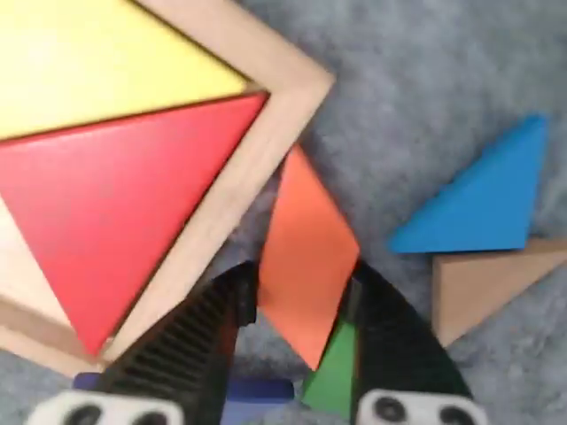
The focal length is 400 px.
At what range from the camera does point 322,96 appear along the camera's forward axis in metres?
0.086

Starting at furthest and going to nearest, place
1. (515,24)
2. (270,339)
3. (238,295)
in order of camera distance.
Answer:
(270,339)
(238,295)
(515,24)

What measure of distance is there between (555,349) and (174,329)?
0.393 ft

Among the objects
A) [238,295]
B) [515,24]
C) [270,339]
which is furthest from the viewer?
[270,339]

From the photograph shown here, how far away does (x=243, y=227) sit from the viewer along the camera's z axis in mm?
114

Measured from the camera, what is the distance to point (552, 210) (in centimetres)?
10.7

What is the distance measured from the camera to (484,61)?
90mm

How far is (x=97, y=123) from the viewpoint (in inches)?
3.63

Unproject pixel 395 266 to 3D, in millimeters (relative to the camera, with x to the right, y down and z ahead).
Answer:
(34, 17, 117)

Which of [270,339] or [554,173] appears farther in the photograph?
[270,339]

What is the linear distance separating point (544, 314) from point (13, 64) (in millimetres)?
157

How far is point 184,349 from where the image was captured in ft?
0.293

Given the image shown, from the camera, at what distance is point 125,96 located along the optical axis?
0.089m

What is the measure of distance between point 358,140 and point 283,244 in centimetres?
3.3

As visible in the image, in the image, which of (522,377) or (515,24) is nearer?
(515,24)

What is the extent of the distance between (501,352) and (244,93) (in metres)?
0.115

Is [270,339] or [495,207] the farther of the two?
[270,339]

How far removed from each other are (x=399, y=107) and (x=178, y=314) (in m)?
0.073

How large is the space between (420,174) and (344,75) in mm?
32

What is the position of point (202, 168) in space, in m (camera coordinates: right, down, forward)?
(-0.018, -0.009, 0.095)

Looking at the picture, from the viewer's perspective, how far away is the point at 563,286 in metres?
0.118

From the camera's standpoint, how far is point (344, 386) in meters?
0.129

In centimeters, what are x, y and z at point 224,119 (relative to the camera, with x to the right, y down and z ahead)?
(-1.2, -2.0, 9.0)
